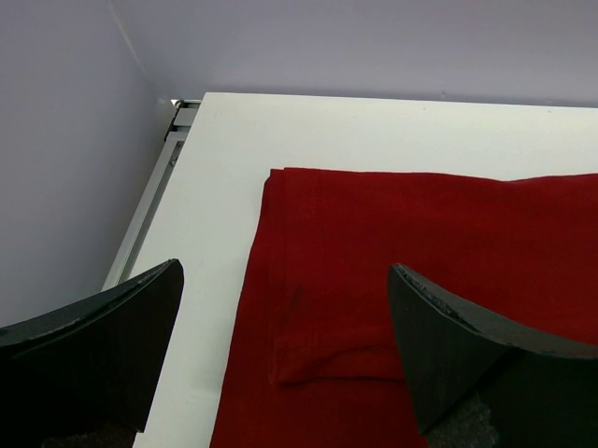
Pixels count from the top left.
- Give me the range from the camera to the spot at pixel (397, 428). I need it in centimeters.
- 18 centimeters
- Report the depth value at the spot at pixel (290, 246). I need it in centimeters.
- 24 centimeters
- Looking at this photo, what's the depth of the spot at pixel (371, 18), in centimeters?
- 25 centimeters
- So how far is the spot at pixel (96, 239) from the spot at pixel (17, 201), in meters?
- 0.07 meters
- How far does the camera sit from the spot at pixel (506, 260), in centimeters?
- 22 centimeters
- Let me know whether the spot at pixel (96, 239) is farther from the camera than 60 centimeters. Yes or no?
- No
